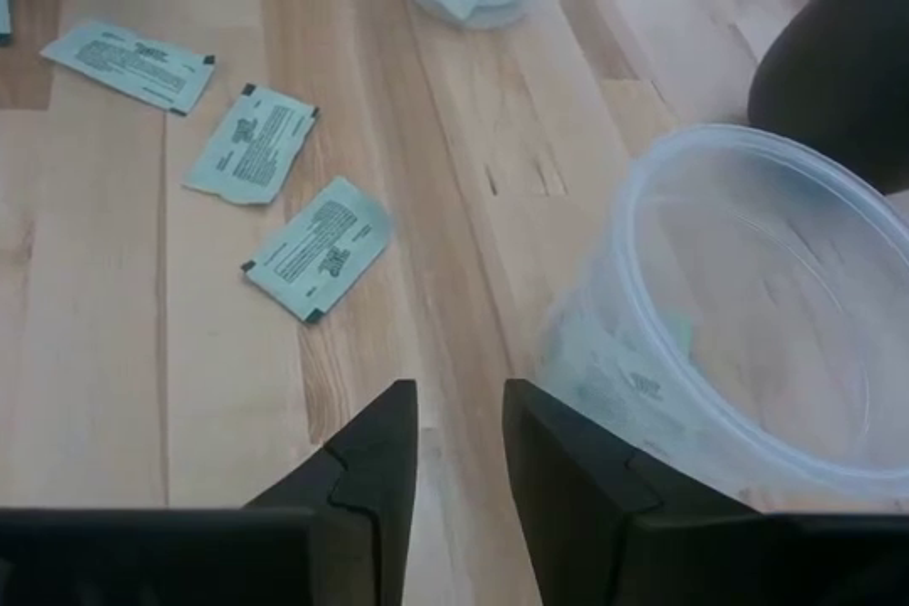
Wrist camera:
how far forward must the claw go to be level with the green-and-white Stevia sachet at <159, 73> 6.3 inches.
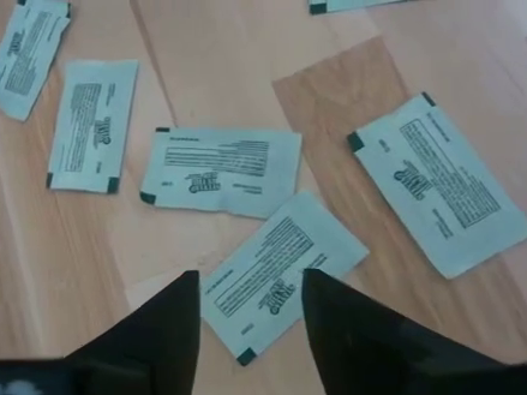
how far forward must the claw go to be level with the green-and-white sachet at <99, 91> 3.6 inches.
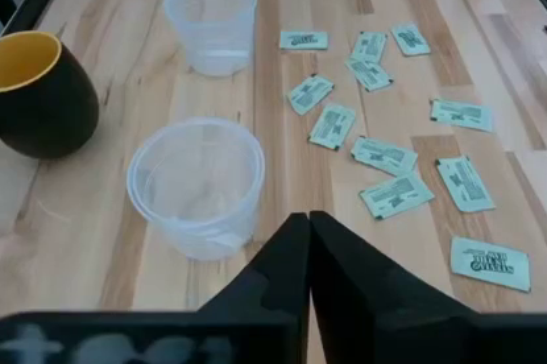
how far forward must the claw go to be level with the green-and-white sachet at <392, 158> 12.1 inches.
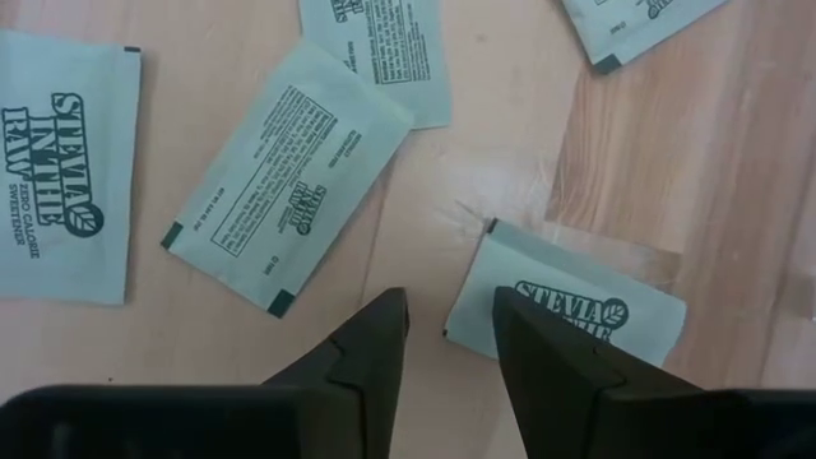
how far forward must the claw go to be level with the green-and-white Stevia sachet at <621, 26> 1.2 inches.
